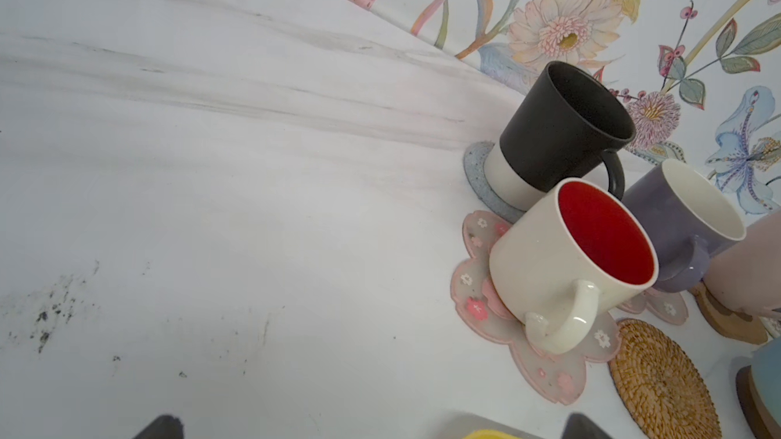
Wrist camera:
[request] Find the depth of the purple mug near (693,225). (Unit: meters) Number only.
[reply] 0.325
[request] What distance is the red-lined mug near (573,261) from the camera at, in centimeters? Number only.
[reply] 24.8
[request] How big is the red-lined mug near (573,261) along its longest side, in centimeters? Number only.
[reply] 11.3
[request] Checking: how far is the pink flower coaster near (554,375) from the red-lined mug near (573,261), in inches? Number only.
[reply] 3.6
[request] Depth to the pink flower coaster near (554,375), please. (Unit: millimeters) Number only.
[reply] 287
